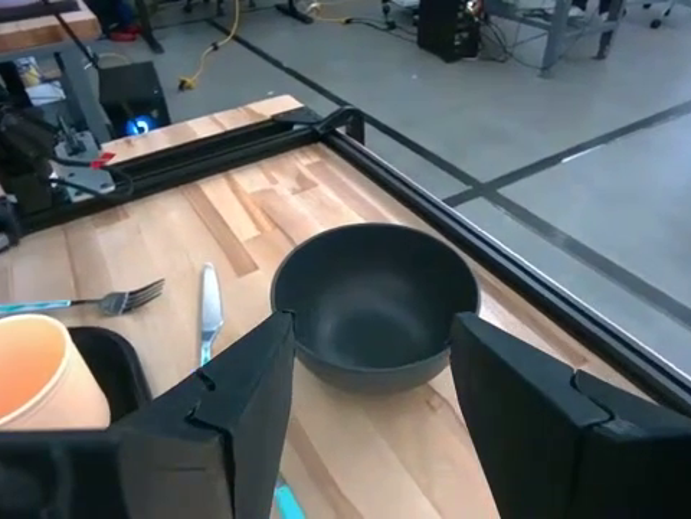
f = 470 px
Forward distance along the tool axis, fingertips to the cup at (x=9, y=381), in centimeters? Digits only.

15

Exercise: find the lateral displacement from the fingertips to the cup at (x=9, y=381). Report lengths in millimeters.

left: 218

